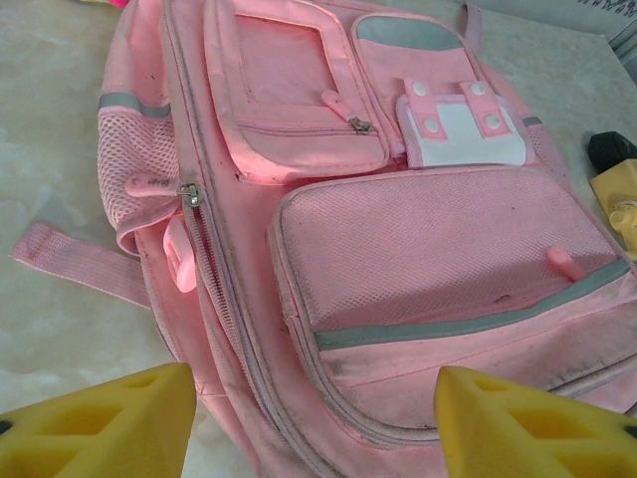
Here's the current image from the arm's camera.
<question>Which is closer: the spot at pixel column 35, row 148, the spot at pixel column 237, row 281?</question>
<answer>the spot at pixel column 237, row 281</answer>
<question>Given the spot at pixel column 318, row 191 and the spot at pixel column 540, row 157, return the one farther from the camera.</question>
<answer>the spot at pixel column 540, row 157</answer>
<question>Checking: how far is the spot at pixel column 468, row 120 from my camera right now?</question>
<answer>roughly 30.4 cm</answer>
